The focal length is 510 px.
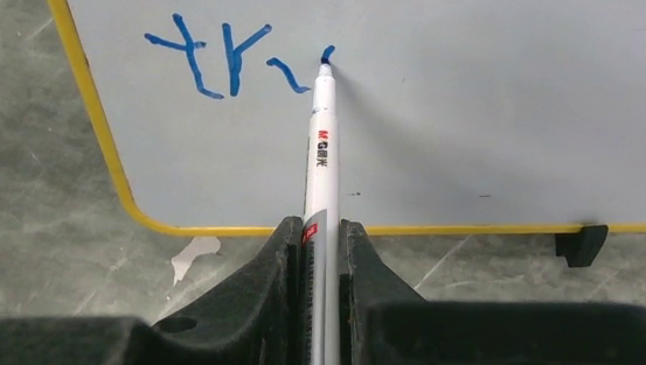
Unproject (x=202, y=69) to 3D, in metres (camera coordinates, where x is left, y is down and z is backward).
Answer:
(0.046, -0.043, -0.195)

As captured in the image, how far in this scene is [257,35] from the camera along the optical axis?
18.5cm

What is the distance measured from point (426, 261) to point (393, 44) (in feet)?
0.473

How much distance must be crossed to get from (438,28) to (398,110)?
0.039 m

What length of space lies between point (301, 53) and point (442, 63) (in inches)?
2.14

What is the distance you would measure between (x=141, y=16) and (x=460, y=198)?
163 millimetres

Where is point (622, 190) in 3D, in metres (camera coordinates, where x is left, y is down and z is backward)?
(-0.150, 0.004, -0.246)

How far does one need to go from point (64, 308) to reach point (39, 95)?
0.122 metres

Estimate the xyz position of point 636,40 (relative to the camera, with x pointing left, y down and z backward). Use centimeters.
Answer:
(-12.0, -5.5, -18.6)

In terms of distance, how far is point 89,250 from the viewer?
286mm

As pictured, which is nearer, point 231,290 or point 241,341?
point 241,341

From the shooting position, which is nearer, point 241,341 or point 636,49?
point 241,341

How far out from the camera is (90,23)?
18.1 centimetres

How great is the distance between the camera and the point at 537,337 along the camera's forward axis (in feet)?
0.111

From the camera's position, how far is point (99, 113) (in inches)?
8.24

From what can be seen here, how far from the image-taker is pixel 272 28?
0.183m

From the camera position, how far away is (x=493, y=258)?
290 mm

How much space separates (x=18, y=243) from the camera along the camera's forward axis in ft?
0.938

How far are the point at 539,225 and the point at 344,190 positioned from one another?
0.108m

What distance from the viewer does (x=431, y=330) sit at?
35 mm

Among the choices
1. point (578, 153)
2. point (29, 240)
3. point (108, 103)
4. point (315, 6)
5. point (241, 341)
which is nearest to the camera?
point (241, 341)

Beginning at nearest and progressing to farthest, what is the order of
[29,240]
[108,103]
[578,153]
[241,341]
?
[241,341] < [108,103] < [578,153] < [29,240]
